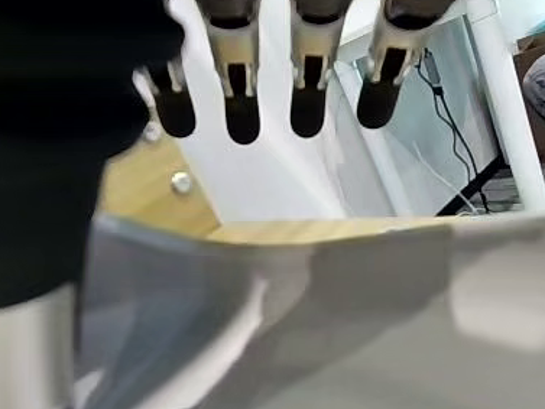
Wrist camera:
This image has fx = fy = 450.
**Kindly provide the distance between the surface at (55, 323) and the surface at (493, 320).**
0.114m

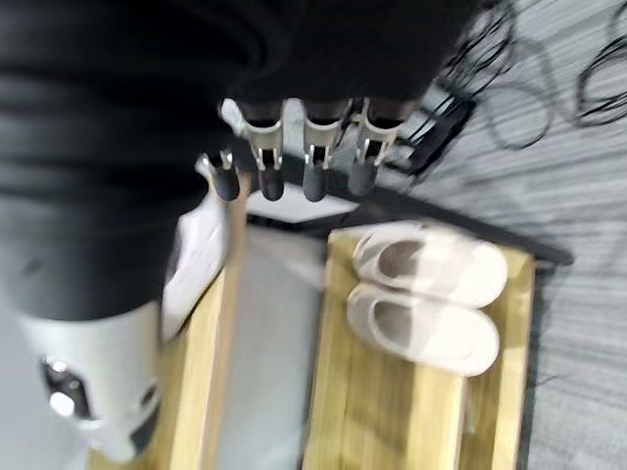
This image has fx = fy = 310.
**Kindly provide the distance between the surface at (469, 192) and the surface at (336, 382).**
0.563m

